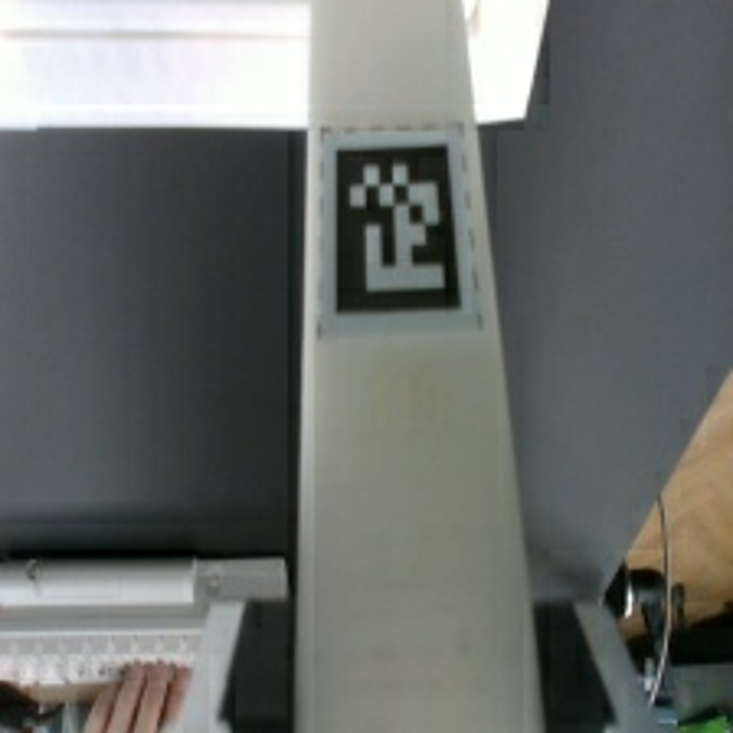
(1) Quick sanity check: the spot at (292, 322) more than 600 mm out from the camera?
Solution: No
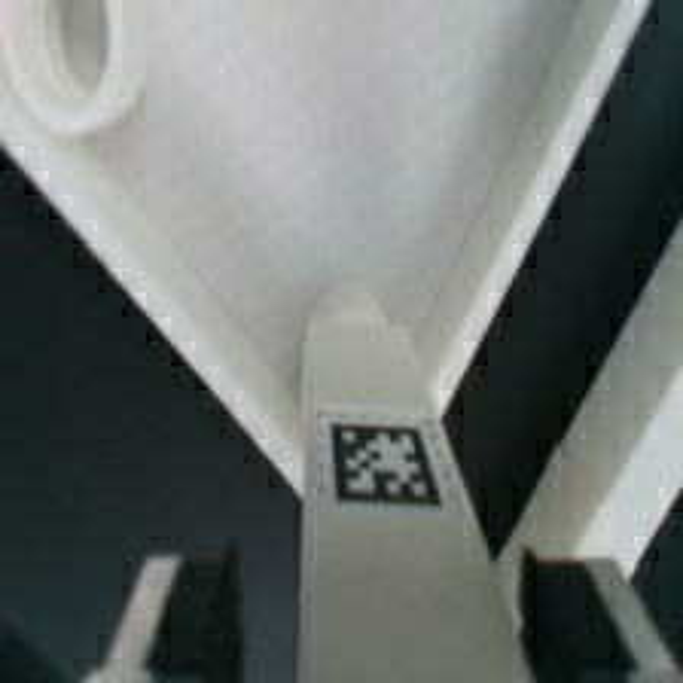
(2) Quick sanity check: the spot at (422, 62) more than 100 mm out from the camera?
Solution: Yes
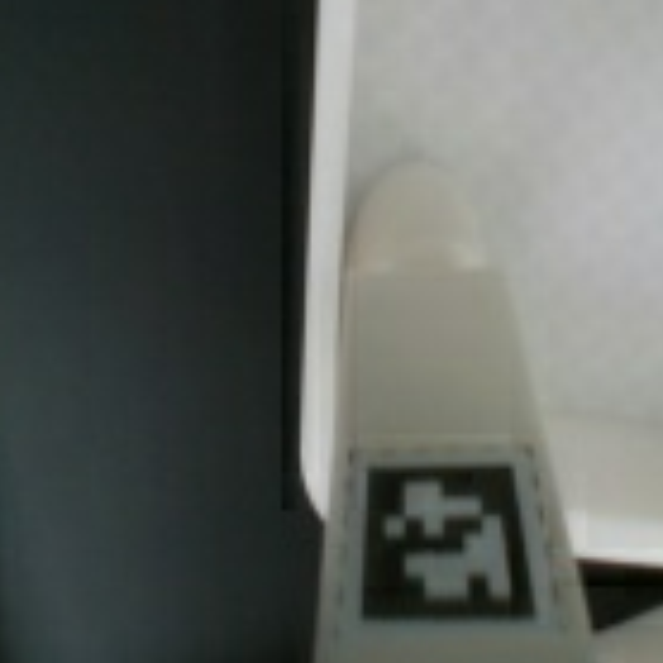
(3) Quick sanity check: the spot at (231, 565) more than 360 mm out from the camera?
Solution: No
